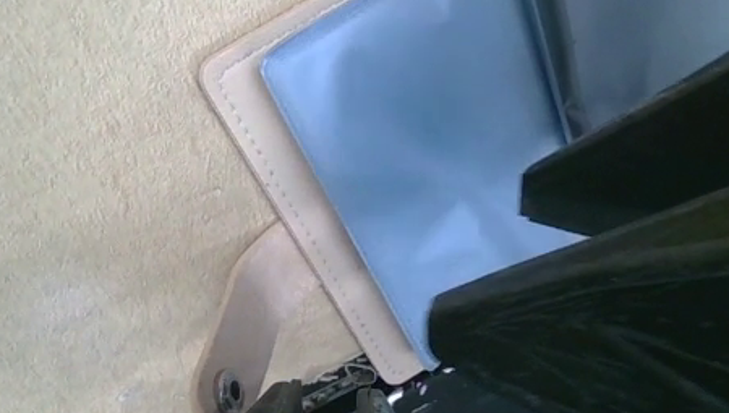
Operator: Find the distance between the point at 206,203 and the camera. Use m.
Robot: 0.166 meters.
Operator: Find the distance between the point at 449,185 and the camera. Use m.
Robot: 0.177 meters.
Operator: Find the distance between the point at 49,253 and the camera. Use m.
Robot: 0.158 meters.
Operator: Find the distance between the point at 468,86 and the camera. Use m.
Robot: 0.170 meters.
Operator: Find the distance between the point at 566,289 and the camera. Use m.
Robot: 0.100 meters.
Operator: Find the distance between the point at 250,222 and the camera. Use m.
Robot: 0.171 meters.
